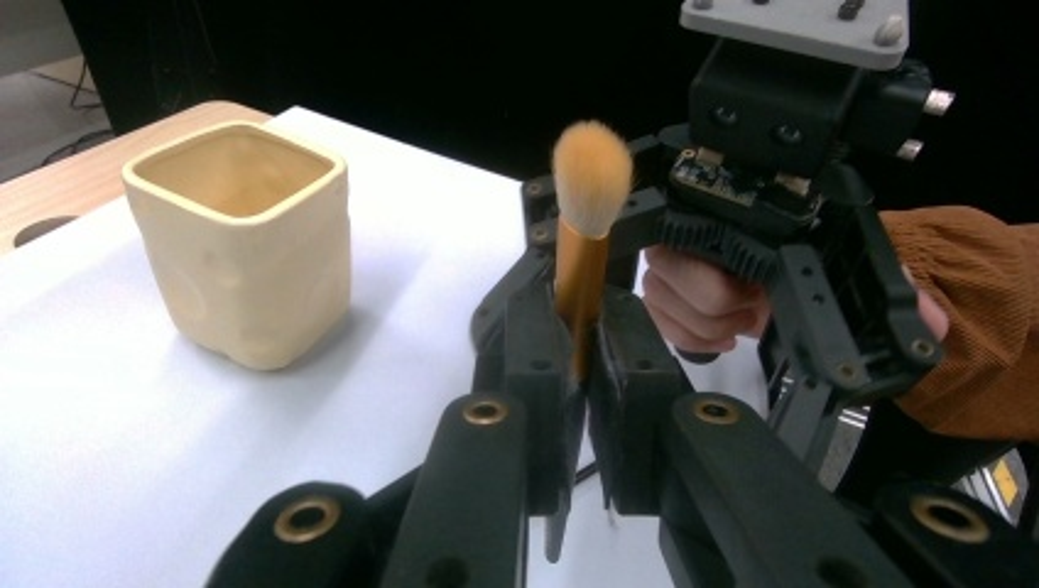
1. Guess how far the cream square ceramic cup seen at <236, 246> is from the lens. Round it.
About 24 centimeters from the camera.
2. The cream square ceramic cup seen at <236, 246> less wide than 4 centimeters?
No
